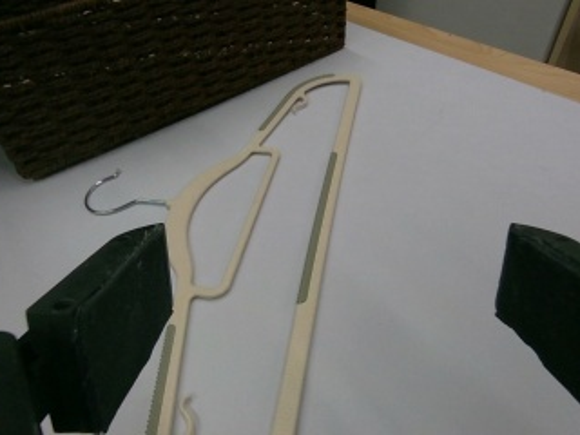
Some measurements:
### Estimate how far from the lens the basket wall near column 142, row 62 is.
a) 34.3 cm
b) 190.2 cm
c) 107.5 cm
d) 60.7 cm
a

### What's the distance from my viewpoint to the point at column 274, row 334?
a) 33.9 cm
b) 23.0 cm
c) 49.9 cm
b

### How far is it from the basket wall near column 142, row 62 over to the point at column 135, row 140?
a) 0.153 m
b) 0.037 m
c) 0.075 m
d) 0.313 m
c

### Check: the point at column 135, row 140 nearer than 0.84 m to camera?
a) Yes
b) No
a

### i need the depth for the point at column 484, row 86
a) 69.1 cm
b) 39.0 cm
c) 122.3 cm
b

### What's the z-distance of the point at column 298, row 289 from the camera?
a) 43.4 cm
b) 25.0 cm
b

